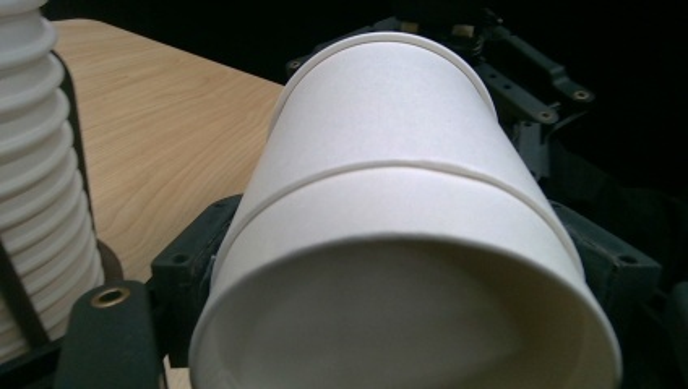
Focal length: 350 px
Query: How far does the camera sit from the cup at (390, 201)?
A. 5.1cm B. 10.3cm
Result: A
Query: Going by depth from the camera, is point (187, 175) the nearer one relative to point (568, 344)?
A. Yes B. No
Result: B
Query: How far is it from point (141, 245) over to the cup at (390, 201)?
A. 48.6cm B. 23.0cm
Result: B
